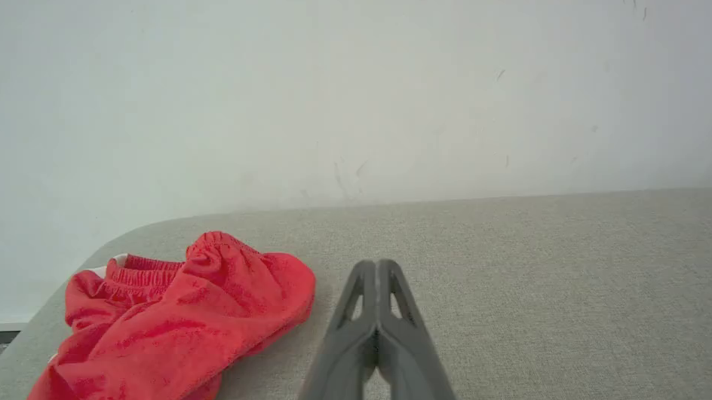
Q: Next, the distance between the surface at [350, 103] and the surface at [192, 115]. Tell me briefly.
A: Approximately 8.8 inches.
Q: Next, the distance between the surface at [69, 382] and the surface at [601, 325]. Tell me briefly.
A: Approximately 13.7 inches.
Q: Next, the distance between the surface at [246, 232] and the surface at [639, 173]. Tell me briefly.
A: Approximately 23.9 inches.
